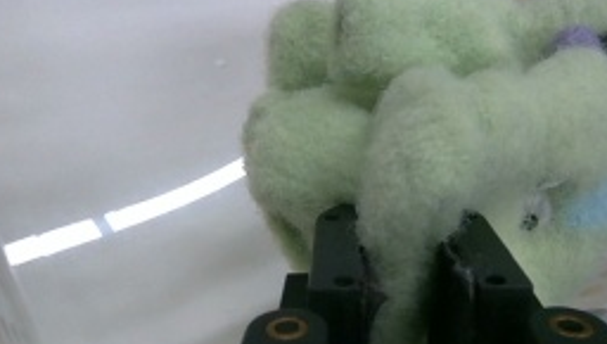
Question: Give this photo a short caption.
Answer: Soft green plush in a gripper

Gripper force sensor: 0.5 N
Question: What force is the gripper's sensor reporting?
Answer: The gripper's force sensor reports 0.5 N.

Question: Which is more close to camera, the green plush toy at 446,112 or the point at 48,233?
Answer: The green plush toy at 446,112 is the nearer one.

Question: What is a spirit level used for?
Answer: It is used to check whether a surface is perfectly horizontal or vertical.

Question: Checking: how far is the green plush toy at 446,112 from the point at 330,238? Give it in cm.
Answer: ~2.8 centimeters

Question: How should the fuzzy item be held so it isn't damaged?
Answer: Gently, without pulling the fabric

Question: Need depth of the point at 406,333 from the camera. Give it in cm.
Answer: Roughly 8.7 centimeters.

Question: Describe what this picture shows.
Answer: A fuzzy pale green plush toy is held between the black jaws of a gripper, with a shiny whitish surface behind it.

